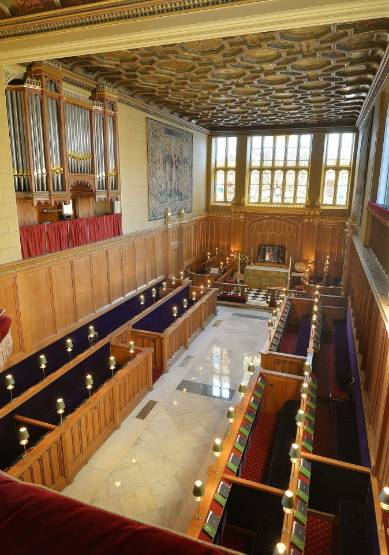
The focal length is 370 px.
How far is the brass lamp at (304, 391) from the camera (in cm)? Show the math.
Edges: (304, 382), (304, 399)
Physical span: about 30.1 cm
Apparent span = 399 - 382 = 17 px
Depth = focal length * physical span / apparent span = 370 * 30.1 / 17 = 655.1 cm
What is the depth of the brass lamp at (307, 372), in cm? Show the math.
Edges: (306, 361), (306, 381)
Physical span: about 39.6 cm
Apparent span = 381 - 361 = 20 px
Depth = focal length * physical span / apparent span = 370 * 39.6 / 20 = 732.6 cm
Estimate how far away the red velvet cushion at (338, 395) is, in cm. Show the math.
Edges: (329, 393), (347, 398)
Physical span: about 38.1 cm
Apparent span = sqrt((347 - 329)^2 + (398 - 393)^2) = 19 px
Depth = focal length * physical span / apparent span = 370 * 38.1 / 19 = 741.9 cm
